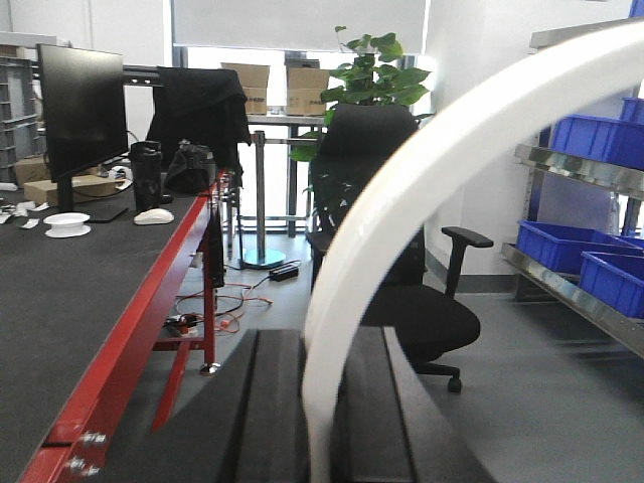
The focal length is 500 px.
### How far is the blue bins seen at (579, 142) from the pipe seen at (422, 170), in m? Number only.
2.25

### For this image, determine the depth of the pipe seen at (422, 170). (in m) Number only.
0.08

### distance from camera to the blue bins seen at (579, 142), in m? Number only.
2.03

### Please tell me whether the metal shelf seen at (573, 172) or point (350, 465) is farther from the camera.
metal shelf seen at (573, 172)

